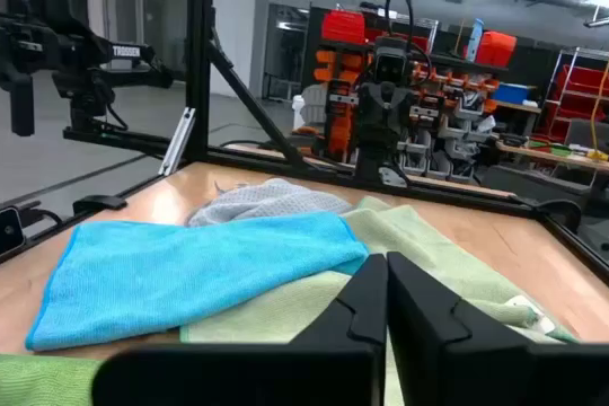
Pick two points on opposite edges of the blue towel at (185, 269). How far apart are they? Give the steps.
Actual size: about 28.6 cm
Endpoints: (45, 289), (362, 244)
Size in pixels = sqrt((362 - 45)^2 + (289 - 244)^2) = 320 px
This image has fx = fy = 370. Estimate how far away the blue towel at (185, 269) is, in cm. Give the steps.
Depth = focal length * actual size / size in pixels = 370 * 28.6 / 320 = 33.1 cm
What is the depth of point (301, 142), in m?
2.346
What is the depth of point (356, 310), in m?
0.069
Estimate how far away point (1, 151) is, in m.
2.747
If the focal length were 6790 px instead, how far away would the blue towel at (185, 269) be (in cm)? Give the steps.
Depth = focal length * actual size / size in pixels = 6790 * 28.6 / 320 = 606.9 cm
